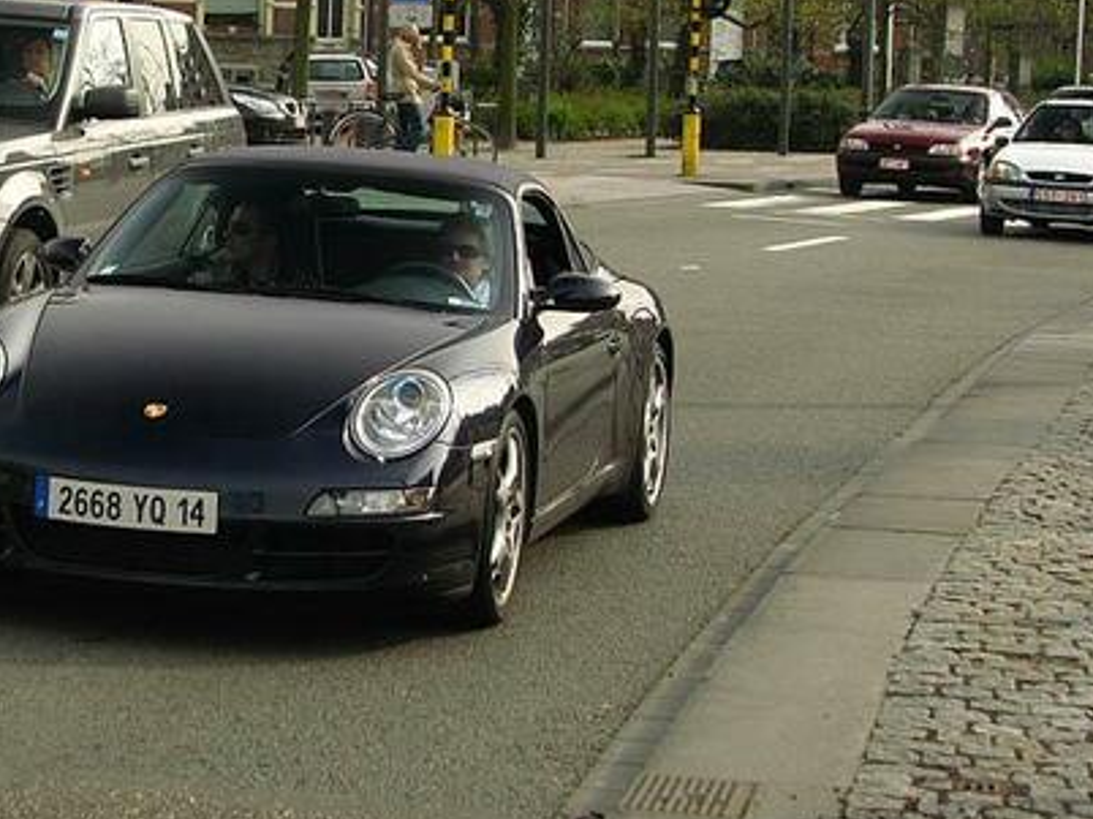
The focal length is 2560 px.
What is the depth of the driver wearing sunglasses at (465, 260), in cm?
814.1
